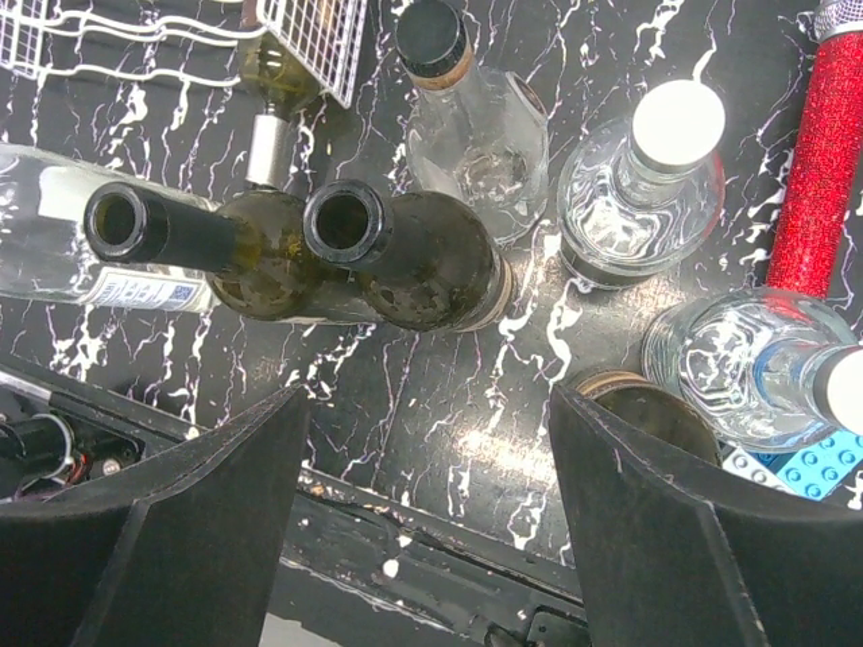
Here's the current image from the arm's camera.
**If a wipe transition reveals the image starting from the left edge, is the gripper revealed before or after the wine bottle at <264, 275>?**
after

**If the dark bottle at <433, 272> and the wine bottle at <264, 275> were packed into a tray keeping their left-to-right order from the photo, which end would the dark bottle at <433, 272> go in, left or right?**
right

